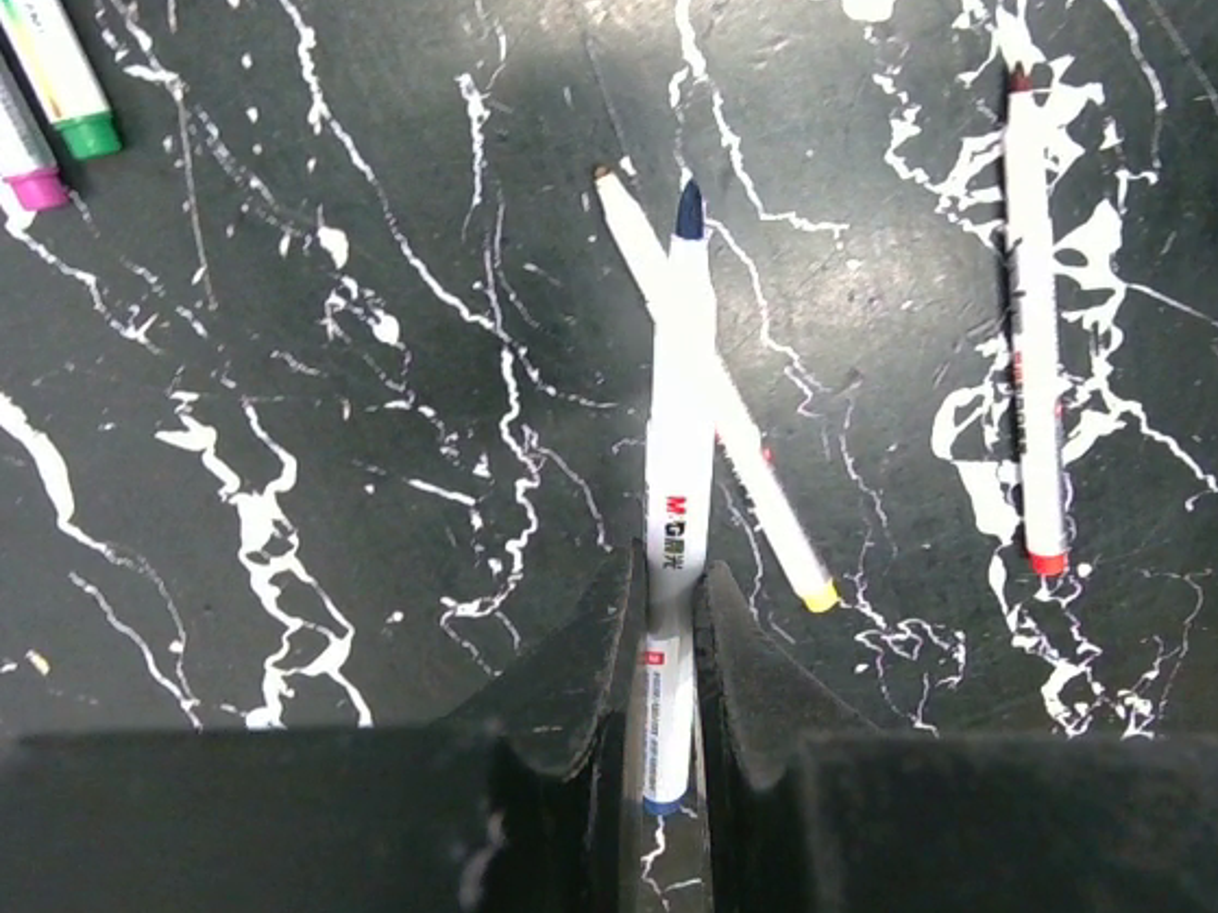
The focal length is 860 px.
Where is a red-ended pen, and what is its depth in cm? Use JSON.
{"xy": [1025, 140], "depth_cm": 19.6}
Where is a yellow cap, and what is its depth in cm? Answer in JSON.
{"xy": [824, 598], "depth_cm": 24.0}
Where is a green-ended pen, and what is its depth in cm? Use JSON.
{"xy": [35, 25], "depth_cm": 16.5}
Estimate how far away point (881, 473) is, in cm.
23.2
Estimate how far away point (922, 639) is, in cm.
25.7
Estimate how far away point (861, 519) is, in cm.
23.7
